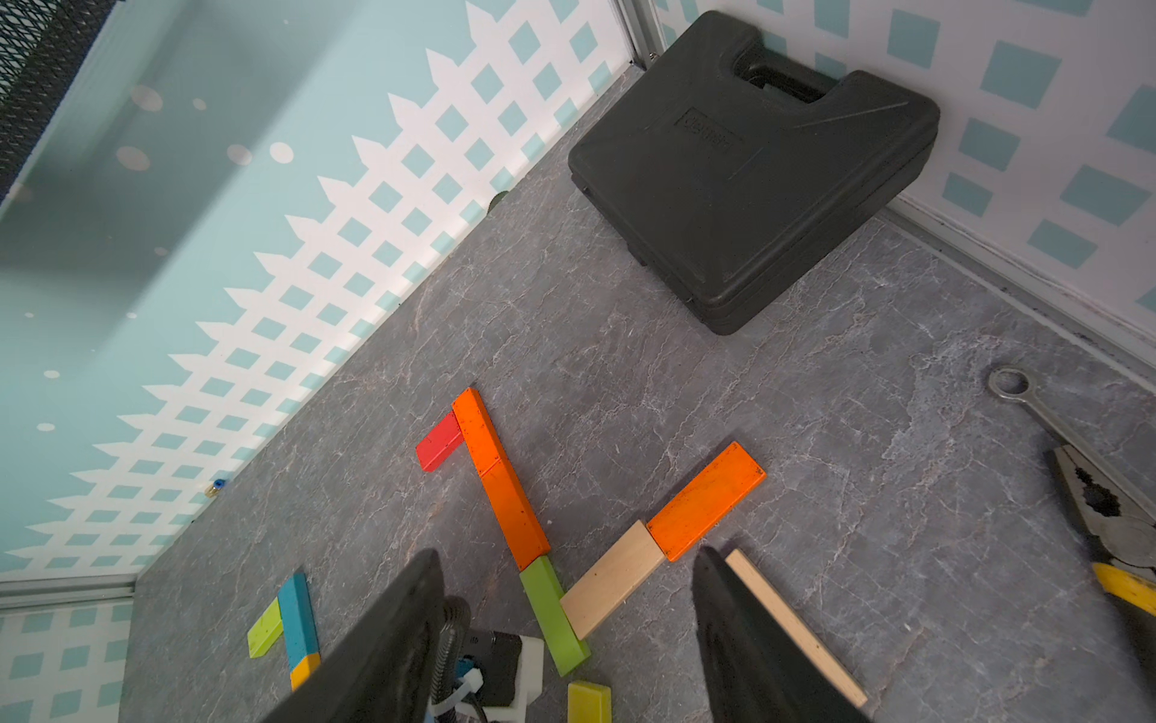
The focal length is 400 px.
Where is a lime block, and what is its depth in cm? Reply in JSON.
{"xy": [266, 626], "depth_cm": 47.4}
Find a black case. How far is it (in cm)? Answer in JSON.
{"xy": [749, 169], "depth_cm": 30.4}
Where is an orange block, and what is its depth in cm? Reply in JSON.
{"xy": [707, 500], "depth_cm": 28.9}
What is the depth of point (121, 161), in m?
0.385
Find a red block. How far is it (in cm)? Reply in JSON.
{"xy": [439, 442], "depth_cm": 43.7}
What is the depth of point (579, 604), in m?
0.313
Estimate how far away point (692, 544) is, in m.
0.291
